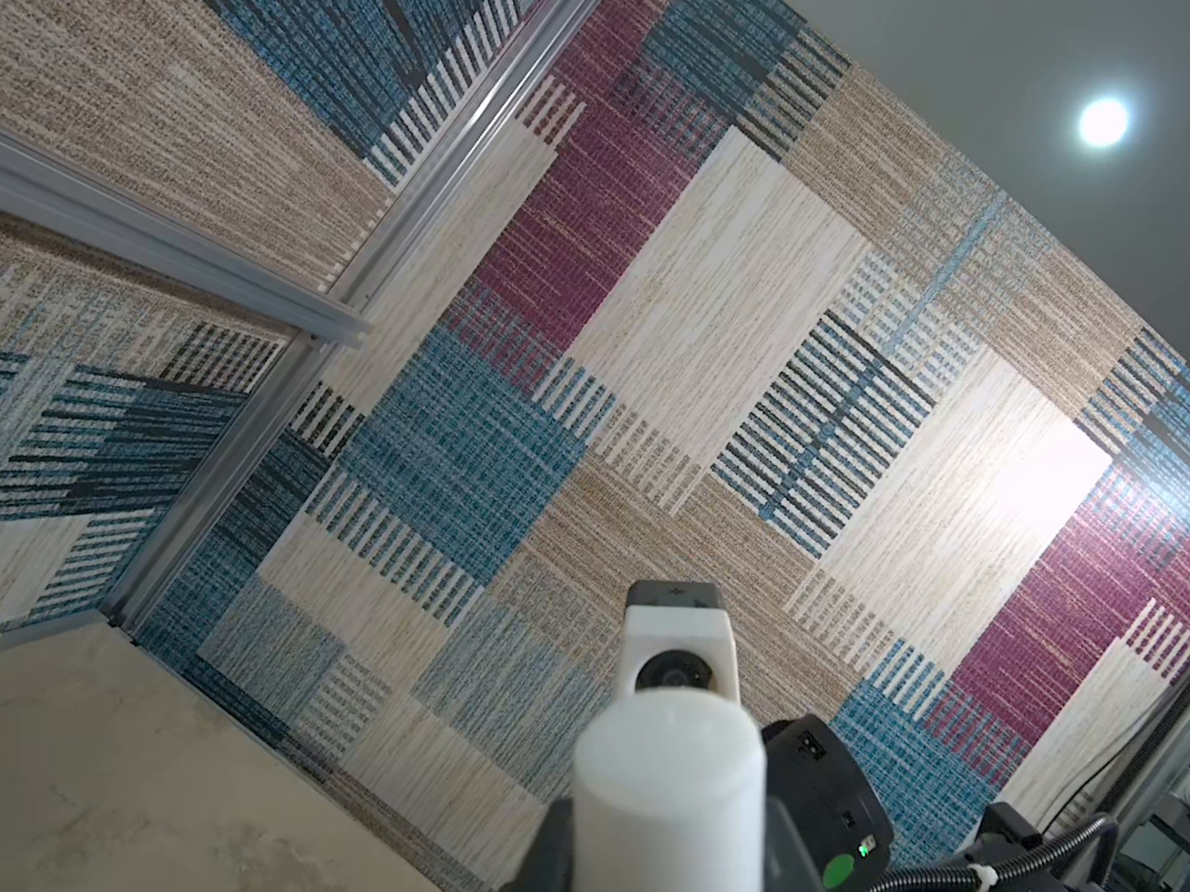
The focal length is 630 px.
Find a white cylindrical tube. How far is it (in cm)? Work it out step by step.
Pixel: (669, 757)
Edges: (573, 870), (762, 872)
Size in the image = sqrt((762 - 573)^2 + (872 - 870)^2) = 189 px
Real size: about 2.2 cm
Distance from the camera = focal length * real size / size in the image = 630 * 2.2 / 189 = 7.3 cm
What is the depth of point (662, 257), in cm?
69.6
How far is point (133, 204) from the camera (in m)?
0.36
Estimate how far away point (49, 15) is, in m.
0.32
